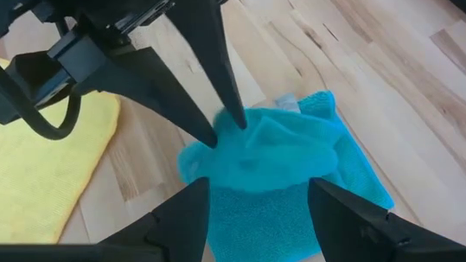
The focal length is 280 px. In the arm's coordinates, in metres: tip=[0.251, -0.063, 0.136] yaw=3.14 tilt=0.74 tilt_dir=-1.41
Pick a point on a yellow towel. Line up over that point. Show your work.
Yellow towel: at (22, 172)
Spot straight below the gripper: (269, 221)
Gap right in the image ≈ -0.262 m
Gap up in the image ≈ 0.054 m
Image right, in the arm's axes = (cos(yaw), sin(yaw)) = (cos(3.14), sin(3.14)) = (-1.000, 0.002)
Image up, in the arm's axes = (-sin(yaw), cos(yaw)) = (-0.002, -1.000)
Move = gap right × image right + gap up × image up = -0.262 × (-1.000, 0.002) + 0.054 × (-0.002, -1.000) = (0.262, -0.055) m
Target = tip + move = (0.251, -0.063) + (0.262, -0.055) = (0.513, -0.118) m
Length of the move = √(0.262² + (-0.055)²) = 0.268 m
Lined up before the move (within 0.02 m)? 0.268 ≥ 0.02, so no
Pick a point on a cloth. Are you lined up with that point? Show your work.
Cloth: at (294, 146)
Spot straight below the gripper: (269, 221)
Gap right in the image ≈ 0.023 m
Gap up in the image ≈ 0.055 m
Image right, in the arm's axes = (cos(yaw), sin(yaw)) = (cos(3.14), sin(3.14)) = (-1.000, 0.002)
Image up, in the arm's axes = (-sin(yaw), cos(yaw)) = (-0.002, -1.000)
Move = gap right × image right + gap up × image up = 0.023 × (-1.000, 0.002) + 0.055 × (-0.002, -1.000) = (-0.023, -0.055) m
Target = tip + move = (0.251, -0.063) + (-0.023, -0.055) = (0.228, -0.118) m
Length of the move = √((-0.023)² + (-0.055)²) = 0.060 m
Lined up (within 0.02 m)? 0.060 ≥ 0.02, so no
